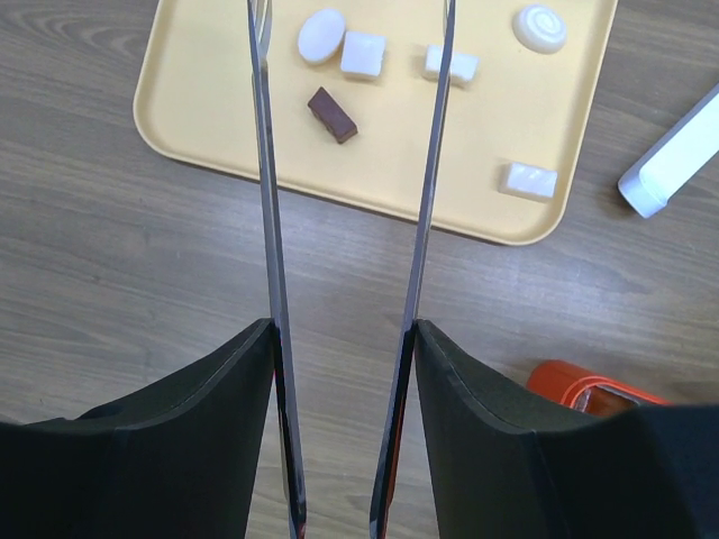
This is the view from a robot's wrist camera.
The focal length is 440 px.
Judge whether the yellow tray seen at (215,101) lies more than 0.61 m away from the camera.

no

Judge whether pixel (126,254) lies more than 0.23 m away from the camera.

yes

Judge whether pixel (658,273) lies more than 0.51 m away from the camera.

no

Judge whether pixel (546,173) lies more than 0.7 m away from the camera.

no

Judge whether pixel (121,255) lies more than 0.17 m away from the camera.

yes

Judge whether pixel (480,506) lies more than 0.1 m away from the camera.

no

